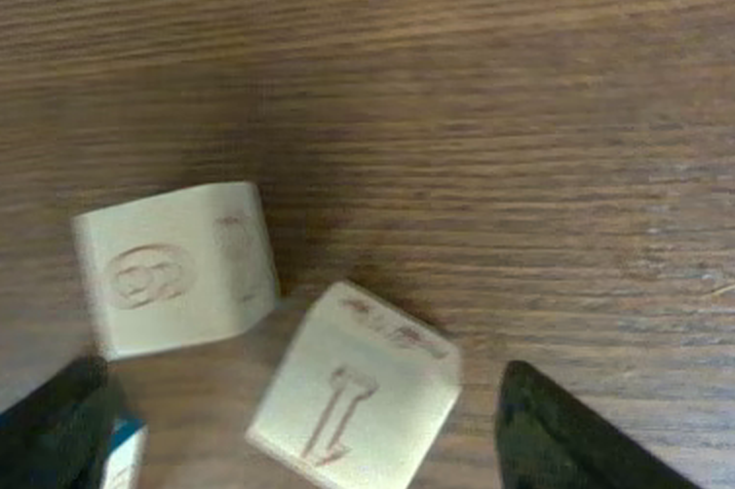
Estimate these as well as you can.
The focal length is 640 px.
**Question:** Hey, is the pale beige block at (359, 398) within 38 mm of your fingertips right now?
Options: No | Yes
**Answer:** Yes

